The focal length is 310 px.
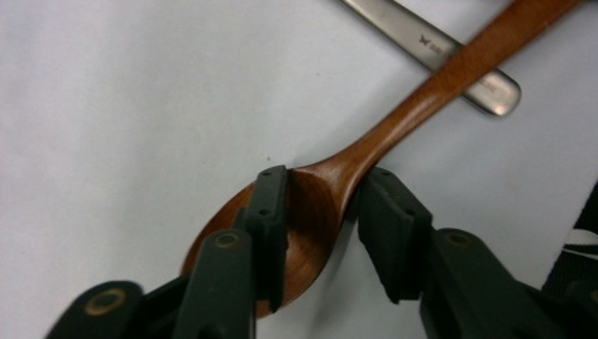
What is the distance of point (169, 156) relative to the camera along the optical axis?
121 mm

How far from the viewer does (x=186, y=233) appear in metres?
0.123

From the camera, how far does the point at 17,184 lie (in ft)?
0.435

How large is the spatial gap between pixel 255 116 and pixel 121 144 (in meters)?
0.057

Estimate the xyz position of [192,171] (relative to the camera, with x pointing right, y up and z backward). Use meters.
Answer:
(-0.042, -0.001, -0.120)

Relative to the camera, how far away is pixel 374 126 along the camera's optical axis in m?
0.098

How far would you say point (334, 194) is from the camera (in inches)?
3.55

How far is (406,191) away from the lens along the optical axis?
80mm

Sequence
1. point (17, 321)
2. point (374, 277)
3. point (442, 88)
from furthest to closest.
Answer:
1. point (17, 321)
2. point (374, 277)
3. point (442, 88)

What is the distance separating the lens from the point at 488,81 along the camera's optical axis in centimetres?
10.0

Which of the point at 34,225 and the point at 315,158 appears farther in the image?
the point at 34,225

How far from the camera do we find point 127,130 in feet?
0.403

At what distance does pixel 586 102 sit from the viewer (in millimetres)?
99

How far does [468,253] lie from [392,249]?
0.65 inches

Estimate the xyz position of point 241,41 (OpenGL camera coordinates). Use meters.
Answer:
(-0.021, 0.047, -0.113)

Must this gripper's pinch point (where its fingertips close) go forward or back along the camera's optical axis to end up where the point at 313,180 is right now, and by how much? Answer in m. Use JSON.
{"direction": "back", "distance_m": 0.021}

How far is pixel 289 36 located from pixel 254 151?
44 mm

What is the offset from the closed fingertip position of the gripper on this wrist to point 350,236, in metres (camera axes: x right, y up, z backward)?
(0.010, -0.017, -0.001)

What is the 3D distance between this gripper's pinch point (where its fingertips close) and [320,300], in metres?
0.043

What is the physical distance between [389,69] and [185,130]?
7.9 centimetres

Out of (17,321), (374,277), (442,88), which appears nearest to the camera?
(442,88)

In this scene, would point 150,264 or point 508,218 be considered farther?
point 150,264

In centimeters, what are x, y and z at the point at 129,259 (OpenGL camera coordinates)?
(-7.2, -3.8, -12.8)

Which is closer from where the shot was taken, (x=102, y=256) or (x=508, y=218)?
(x=508, y=218)

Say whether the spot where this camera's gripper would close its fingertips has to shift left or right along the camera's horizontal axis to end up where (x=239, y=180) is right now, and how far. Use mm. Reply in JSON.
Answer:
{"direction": "left", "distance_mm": 33}

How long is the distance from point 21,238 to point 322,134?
0.140 metres

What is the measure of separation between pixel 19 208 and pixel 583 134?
0.725 feet
